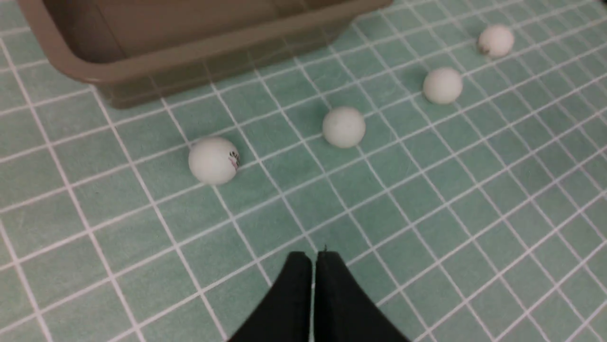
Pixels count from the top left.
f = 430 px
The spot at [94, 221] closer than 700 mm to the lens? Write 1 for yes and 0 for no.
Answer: 1
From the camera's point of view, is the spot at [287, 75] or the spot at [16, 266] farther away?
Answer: the spot at [287, 75]
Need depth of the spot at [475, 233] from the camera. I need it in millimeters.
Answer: roughly 394 mm
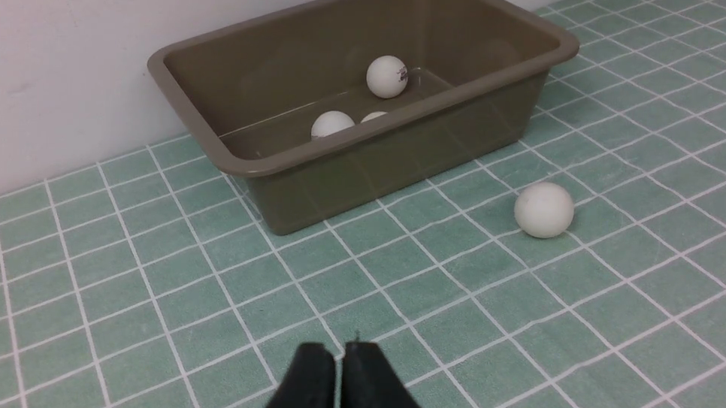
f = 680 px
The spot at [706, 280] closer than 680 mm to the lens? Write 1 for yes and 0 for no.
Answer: 1
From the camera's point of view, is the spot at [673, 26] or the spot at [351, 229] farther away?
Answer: the spot at [673, 26]
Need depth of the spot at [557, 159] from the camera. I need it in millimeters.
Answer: roughly 583 mm
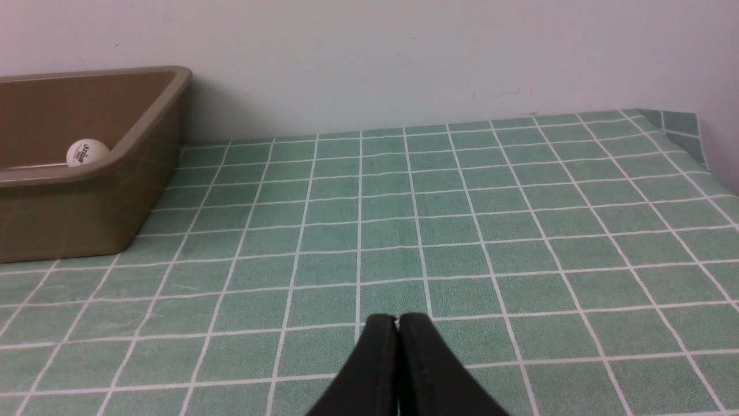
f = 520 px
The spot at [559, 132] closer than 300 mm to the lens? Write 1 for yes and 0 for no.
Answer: 0
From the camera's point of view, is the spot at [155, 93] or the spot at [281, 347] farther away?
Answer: the spot at [155, 93]
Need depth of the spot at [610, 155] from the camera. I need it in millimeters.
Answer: roughly 508 mm
